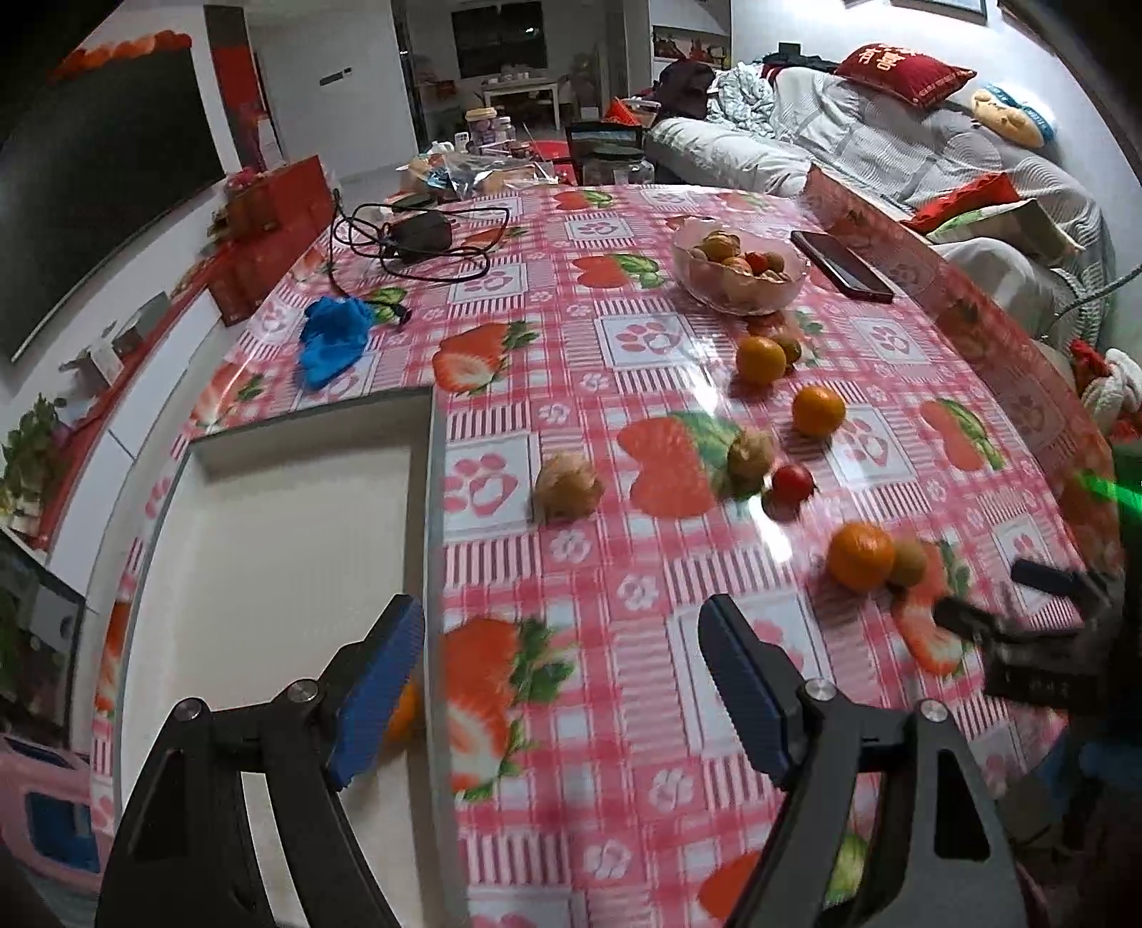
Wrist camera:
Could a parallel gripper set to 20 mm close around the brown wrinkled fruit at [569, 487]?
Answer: Nope.
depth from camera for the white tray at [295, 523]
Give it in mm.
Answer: 234 mm.
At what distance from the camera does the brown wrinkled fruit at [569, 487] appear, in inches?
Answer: 8.5 in.
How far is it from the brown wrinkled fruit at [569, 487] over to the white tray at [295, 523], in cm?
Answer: 17.0 cm.
